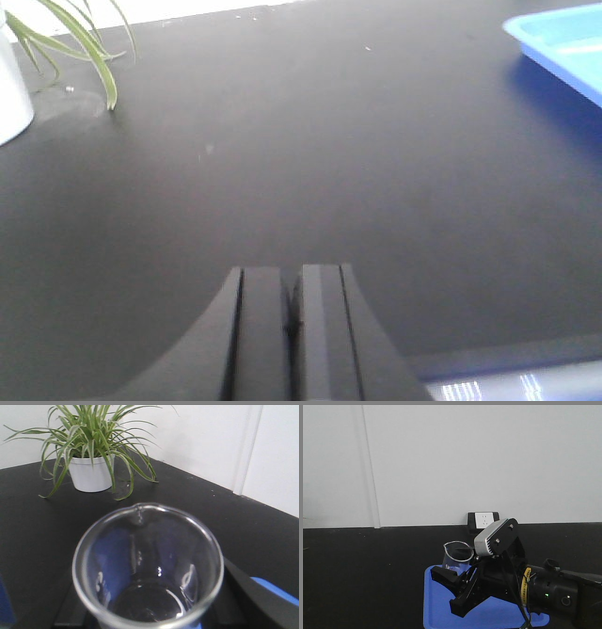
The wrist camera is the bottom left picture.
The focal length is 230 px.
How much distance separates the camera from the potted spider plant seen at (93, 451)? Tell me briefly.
Around 67.6 centimetres.

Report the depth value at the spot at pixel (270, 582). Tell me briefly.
50.1 centimetres.

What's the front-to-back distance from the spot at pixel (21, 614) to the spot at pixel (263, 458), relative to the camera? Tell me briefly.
Just about 30.5 centimetres.

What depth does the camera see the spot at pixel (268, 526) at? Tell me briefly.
Estimated at 68.2 centimetres.

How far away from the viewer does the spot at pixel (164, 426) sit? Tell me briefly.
It's roughly 103.1 centimetres from the lens.

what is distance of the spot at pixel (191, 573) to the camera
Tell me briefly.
Somewhere near 10.8 centimetres.

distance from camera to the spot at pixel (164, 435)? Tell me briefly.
Around 105.2 centimetres.

